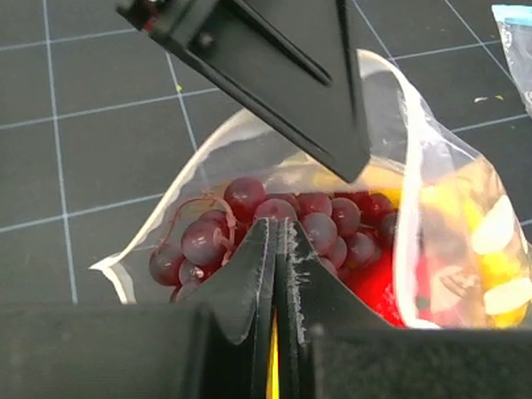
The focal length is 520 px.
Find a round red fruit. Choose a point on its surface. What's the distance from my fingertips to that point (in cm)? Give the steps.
Where the fingertips would meet: pixel (275, 236), depth: about 14.9 cm
Round red fruit: pixel (246, 194), depth: about 21.5 cm
Ahead = object depth - fingertip depth = 21.5 - 14.9 = 6.6 cm
Right of the fingertips: about -1.3 cm
Down from the fingertips: about -1.0 cm
Total distance = sqrt(ahead^2 + right^2 + down^2) = sqrt(6.6^2 + (-1.3)^2 + (-1.0)^2) = 6.8 cm
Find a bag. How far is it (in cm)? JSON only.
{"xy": [422, 237], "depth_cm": 18.2}
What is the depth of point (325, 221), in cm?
22.8
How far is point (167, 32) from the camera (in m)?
0.143
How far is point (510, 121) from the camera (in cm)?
47.9
